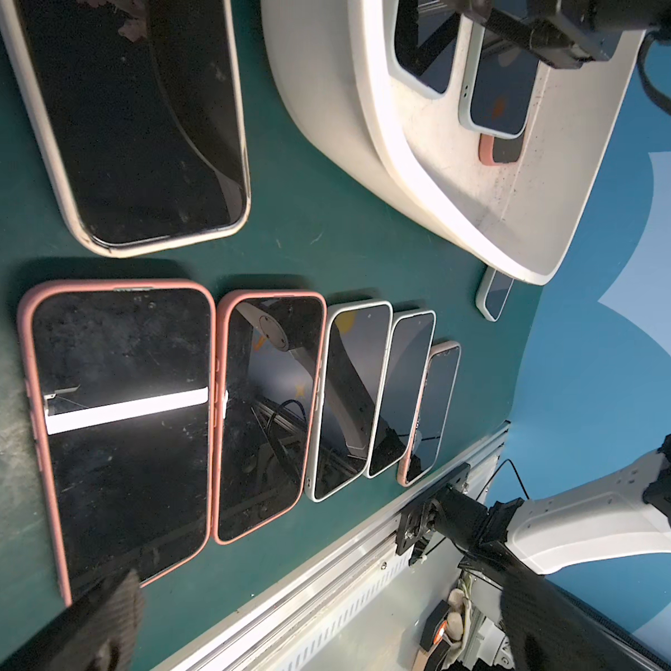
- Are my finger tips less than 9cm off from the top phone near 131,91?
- No
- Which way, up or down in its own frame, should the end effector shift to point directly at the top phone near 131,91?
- Up
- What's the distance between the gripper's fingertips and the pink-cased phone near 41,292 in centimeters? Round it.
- 13cm
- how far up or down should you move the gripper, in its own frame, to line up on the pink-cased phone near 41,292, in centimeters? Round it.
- 5cm up
